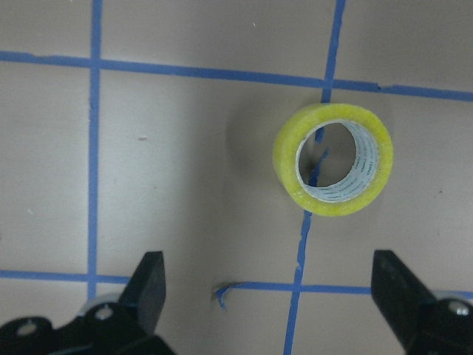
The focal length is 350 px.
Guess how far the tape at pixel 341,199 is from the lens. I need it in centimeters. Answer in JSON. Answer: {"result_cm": 36.8}
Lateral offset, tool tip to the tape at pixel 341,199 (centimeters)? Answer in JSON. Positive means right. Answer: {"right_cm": 8.8}
